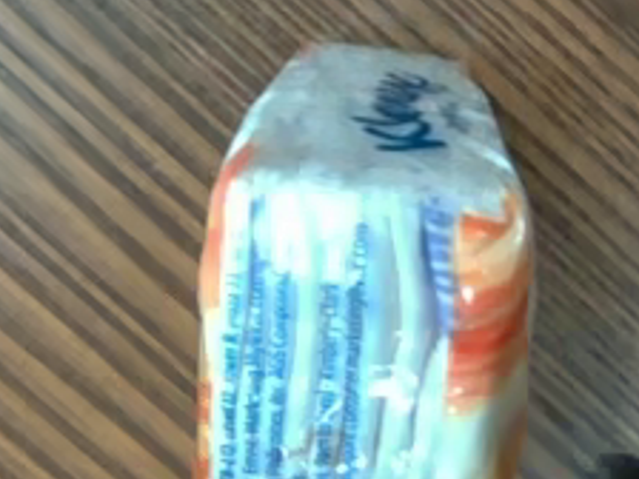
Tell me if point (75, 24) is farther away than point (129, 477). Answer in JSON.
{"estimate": false}
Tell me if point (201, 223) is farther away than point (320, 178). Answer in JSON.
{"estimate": true}
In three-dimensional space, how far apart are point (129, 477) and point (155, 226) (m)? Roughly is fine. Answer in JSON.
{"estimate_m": 0.05}
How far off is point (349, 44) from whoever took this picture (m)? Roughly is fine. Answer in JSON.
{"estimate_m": 0.12}
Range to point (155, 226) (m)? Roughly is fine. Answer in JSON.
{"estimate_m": 0.14}
